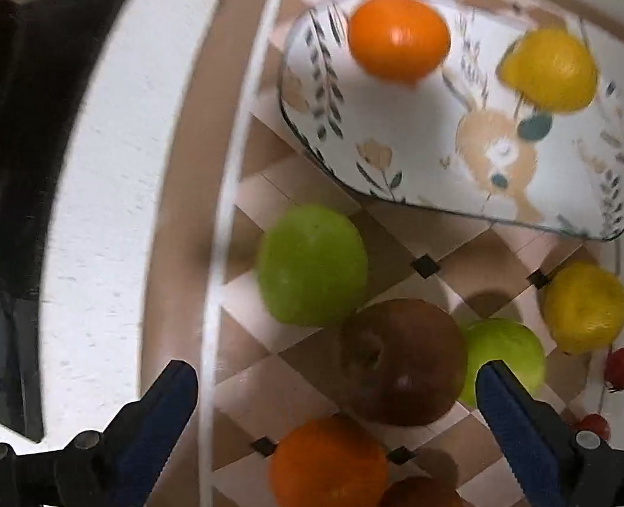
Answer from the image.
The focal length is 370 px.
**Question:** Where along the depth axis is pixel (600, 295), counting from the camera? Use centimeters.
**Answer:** 15.8 centimeters

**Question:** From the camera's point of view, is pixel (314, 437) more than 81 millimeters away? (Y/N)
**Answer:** Y

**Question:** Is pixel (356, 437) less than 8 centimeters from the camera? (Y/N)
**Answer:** N

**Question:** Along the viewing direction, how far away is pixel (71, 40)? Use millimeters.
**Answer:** 224 millimeters

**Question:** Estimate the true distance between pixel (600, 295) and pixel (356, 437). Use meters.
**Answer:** 0.160 meters

